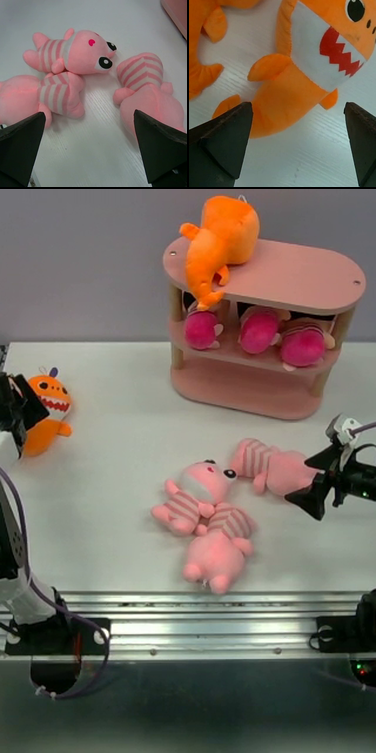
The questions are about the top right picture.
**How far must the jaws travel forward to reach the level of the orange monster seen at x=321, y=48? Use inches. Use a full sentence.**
In the gripper's forward direction, the gap from the tips to the orange monster seen at x=321, y=48 measures 2.5 inches.

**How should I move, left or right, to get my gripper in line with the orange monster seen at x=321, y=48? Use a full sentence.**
Relative to the end effector, the orange monster seen at x=321, y=48 falls on the right.

